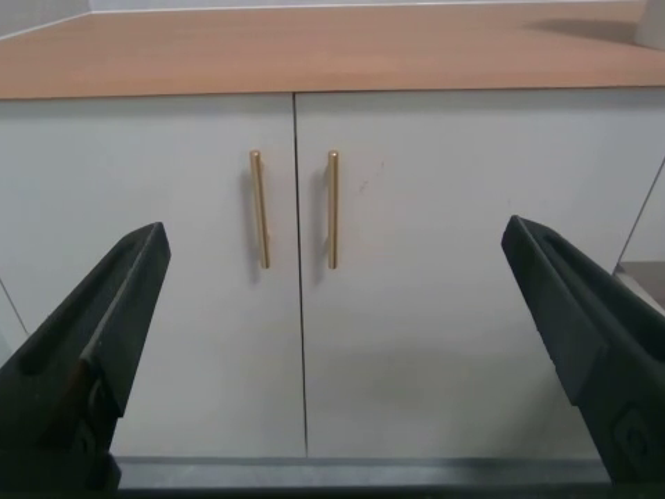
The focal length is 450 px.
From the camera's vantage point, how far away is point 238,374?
0.649 meters

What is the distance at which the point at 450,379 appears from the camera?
2.201ft

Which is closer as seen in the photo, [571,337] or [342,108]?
[571,337]

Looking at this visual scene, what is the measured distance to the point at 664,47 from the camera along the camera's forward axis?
0.475 meters

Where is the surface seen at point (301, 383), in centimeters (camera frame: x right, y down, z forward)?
(-4.9, 20.1, 66.6)

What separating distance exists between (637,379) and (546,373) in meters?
0.667

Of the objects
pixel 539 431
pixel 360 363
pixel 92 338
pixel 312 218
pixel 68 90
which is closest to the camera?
pixel 92 338

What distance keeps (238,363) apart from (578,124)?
0.509 metres

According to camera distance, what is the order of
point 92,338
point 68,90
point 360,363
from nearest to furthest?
1. point 92,338
2. point 68,90
3. point 360,363

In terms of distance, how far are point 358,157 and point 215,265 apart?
0.215m

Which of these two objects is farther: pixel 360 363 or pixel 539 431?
pixel 539 431

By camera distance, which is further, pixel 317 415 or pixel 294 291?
pixel 317 415

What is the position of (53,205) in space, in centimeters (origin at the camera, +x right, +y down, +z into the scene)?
(-31.5, -4.9, 48.2)

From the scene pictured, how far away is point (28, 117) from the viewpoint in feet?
1.395

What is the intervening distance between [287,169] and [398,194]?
0.123m

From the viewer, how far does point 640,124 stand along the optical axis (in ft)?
1.508

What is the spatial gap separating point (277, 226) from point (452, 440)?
1.655ft

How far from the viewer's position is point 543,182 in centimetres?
49.2

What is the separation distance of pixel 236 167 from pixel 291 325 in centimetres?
23.4

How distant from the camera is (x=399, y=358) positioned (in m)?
0.641

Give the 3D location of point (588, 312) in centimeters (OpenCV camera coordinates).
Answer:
(5.2, 1.3, 9.4)

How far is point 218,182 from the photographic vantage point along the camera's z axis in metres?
0.474

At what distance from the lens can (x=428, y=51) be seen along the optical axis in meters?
0.498
